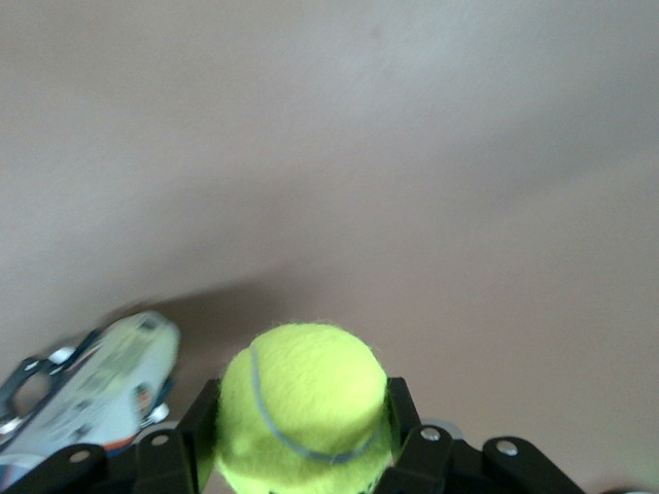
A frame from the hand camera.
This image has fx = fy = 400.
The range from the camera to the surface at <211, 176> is 388 millimetres.
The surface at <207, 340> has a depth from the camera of 437 millimetres.
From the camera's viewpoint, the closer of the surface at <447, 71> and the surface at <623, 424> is the surface at <447, 71>.
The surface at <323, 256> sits 420 millimetres from the camera.
